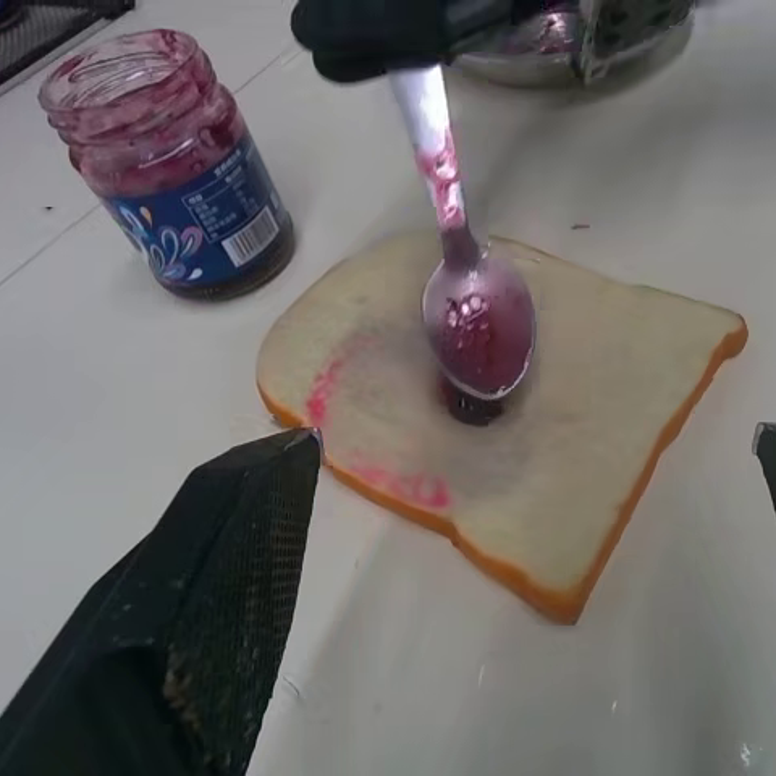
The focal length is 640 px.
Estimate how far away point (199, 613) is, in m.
0.062
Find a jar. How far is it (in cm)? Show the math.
Location: (156, 136)
Opposite edges: (104, 204), (245, 128)
Span in pixels = √((245 - 104)² + (204 - 128)²) = 160 px
Actual span ≈ 5.3 cm
Depth = focal length · actual span / span in pixels = 640 · 5.3 / 160 = 21.2 cm
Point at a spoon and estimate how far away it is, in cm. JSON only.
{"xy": [479, 307], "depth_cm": 15.7}
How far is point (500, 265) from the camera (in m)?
0.162
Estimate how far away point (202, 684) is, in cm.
6.2
